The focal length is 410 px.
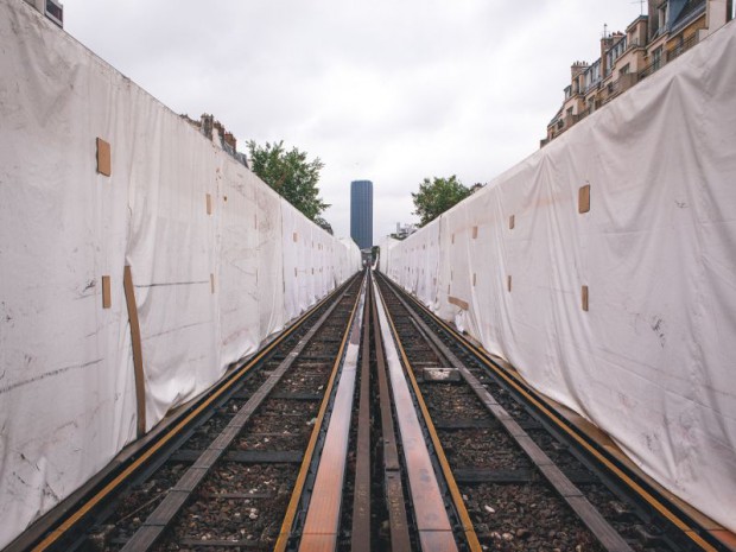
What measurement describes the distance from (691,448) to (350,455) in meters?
2.32

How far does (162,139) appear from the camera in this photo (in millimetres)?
3922

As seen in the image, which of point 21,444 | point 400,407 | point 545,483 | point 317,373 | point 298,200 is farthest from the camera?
point 298,200

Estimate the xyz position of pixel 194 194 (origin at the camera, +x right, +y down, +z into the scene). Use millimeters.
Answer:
(-1993, -939, 4691)

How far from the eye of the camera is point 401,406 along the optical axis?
4.39 metres

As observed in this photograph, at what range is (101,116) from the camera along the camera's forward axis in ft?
9.75

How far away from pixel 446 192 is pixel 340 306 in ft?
120

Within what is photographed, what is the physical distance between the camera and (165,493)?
2.79 metres

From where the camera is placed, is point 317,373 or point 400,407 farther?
point 317,373

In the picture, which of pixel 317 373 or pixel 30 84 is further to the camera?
pixel 317 373

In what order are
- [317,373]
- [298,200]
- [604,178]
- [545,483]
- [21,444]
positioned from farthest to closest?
1. [298,200]
2. [317,373]
3. [604,178]
4. [545,483]
5. [21,444]

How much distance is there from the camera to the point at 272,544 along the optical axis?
2301 millimetres

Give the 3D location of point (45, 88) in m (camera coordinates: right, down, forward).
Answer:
(-1.92, -1.12, 2.44)

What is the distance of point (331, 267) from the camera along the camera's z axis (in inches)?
874

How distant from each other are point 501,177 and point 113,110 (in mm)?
5406

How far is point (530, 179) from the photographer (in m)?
5.33

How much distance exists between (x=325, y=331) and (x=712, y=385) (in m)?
7.80

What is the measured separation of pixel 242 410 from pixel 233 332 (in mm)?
1961

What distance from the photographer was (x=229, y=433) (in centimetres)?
365

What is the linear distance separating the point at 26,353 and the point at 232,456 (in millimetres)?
1688

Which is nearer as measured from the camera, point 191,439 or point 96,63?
point 96,63

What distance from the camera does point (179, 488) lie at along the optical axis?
9.01 ft

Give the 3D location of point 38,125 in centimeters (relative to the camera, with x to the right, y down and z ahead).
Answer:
(-192, -88, 238)
